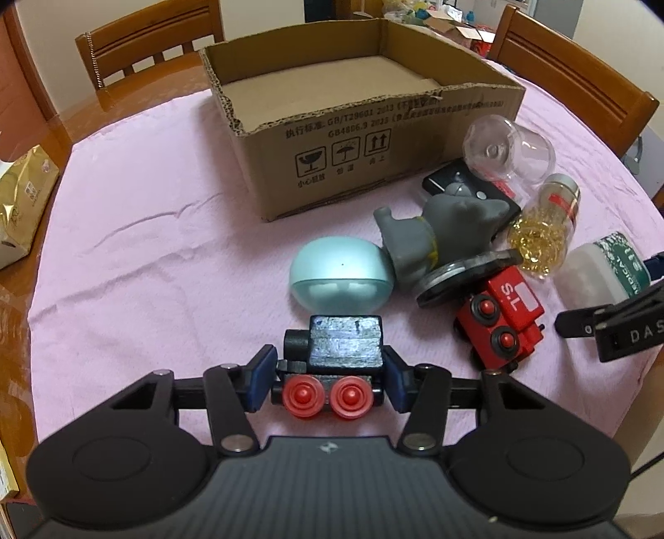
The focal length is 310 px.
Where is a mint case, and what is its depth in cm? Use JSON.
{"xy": [340, 277], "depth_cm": 16.2}
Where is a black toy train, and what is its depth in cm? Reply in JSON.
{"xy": [332, 356], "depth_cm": 13.0}
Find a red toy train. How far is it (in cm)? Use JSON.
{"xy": [502, 327], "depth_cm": 14.1}
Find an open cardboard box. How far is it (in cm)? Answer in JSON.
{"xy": [356, 124], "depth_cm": 16.6}
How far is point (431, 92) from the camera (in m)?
0.167
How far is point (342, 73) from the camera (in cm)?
31.2
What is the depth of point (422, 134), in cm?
19.6
